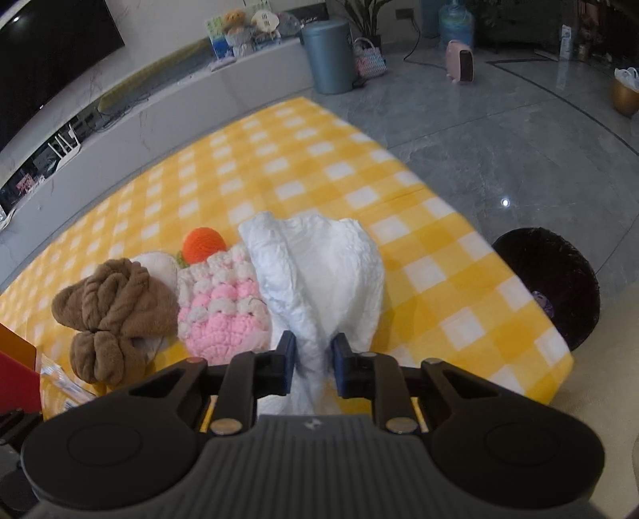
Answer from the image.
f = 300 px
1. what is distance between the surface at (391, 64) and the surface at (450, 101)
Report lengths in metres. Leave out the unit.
0.678
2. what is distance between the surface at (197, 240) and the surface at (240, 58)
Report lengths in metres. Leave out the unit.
1.530
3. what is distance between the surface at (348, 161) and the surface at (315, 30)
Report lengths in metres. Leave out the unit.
1.274
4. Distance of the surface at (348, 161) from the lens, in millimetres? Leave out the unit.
345
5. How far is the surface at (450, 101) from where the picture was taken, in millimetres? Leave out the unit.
1166
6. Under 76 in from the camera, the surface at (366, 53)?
yep
